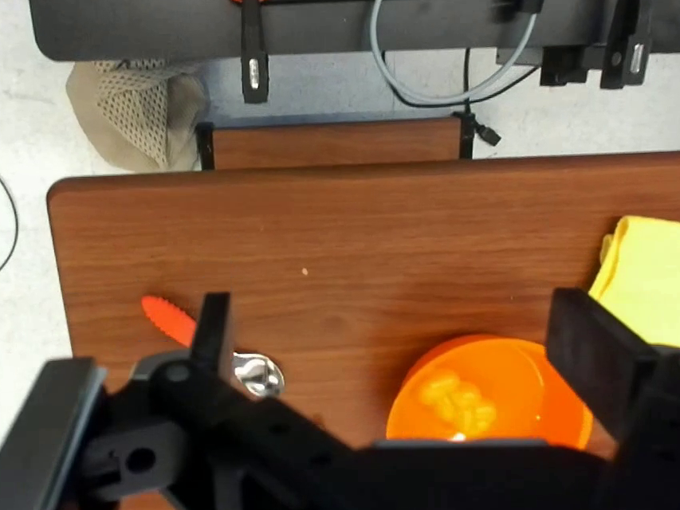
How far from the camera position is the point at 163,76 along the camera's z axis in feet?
3.335

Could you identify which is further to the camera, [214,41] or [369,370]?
[369,370]

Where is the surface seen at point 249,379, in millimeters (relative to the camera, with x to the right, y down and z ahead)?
(-75, 102, 475)

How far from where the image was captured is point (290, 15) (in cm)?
44.1

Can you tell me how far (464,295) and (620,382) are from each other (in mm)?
344

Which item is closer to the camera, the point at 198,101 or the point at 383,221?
the point at 383,221

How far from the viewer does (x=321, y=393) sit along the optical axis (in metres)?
0.495

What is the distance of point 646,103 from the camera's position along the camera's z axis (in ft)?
4.101

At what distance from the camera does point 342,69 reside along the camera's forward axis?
113.9cm

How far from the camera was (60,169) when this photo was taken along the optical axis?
117.1 cm

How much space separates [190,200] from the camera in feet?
1.397

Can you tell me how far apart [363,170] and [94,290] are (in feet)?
0.744

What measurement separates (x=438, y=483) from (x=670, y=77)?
137.6 cm

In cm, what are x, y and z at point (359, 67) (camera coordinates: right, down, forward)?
(3.7, -36.6, 114.1)

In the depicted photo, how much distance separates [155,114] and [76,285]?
644 mm

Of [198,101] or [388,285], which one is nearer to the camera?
[388,285]

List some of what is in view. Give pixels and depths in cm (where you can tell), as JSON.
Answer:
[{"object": "grey cable", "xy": [373, 34]}, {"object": "spoon", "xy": [170, 320], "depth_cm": 44.1}, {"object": "orange bowl", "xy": [521, 374], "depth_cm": 50.7}]

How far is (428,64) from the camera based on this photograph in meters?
1.147
